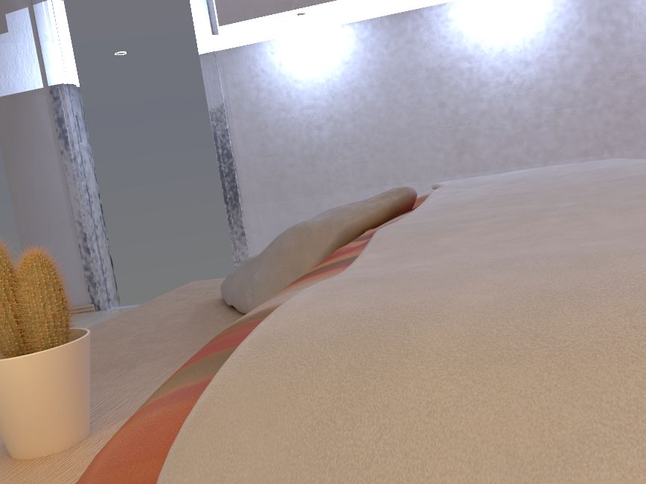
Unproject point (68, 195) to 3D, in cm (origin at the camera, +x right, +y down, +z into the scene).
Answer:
(-146, -27, 381)

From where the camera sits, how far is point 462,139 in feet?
10.6

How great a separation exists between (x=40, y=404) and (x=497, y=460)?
2.16 ft

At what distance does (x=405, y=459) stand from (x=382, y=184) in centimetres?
308

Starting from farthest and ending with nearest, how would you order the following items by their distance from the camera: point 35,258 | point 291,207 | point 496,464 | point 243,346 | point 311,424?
point 291,207, point 35,258, point 243,346, point 311,424, point 496,464

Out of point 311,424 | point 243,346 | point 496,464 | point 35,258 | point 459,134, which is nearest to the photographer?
point 496,464

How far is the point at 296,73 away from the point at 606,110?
4.97 feet

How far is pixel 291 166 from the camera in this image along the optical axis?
11.3 feet

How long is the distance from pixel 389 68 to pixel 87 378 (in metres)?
2.70

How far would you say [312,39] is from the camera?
10.9 feet

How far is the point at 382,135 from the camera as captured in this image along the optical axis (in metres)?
3.31

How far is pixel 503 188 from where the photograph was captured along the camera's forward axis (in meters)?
1.29

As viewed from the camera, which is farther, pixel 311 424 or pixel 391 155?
pixel 391 155

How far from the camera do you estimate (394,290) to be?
1.47 feet

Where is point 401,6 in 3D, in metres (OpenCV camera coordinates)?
(0.38, -1.15, 3.20)

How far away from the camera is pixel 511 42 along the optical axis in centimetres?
310

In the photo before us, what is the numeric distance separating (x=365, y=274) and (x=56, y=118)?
3.64 meters

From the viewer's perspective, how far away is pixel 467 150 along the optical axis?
3.22 meters

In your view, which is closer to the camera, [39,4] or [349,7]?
[349,7]

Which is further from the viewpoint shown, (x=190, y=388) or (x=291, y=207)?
(x=291, y=207)

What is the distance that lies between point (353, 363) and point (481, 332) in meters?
0.07

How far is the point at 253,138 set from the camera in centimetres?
349

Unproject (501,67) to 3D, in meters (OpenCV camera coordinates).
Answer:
(0.85, -0.83, 3.13)
